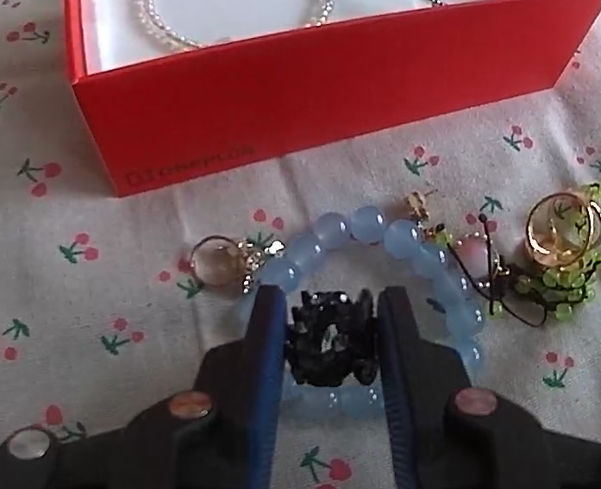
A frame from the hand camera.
Work out how far the spot at (353,275) is from the camera's viewpoint. [meters] Digits only. 0.160
Work out how far the spot at (518,128) is from the camera's viewpoint. [meters] Digits only. 0.183
Work out how far the spot at (28,372) is from the camera's viewpoint. [meters] Digits only. 0.137
Work out how far the spot at (98,128) is from the camera's viewpoint. [meters] Digits only. 0.131
